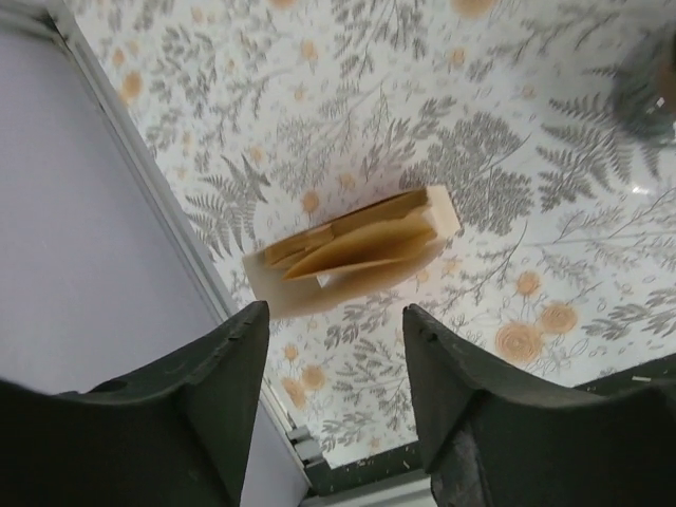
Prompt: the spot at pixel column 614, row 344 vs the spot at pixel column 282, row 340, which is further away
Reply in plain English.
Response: Of the spot at pixel column 614, row 344 and the spot at pixel column 282, row 340, the one sitting further away is the spot at pixel column 282, row 340.

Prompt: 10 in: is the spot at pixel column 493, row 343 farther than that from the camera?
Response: yes

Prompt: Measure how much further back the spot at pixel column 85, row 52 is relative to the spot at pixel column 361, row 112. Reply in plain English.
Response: Measured from the camera, the spot at pixel column 85, row 52 sits behind the spot at pixel column 361, row 112 by 5.5 in.

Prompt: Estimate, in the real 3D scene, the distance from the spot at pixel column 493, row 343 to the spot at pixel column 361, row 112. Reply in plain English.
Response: The spot at pixel column 493, row 343 and the spot at pixel column 361, row 112 are 9.8 in apart.

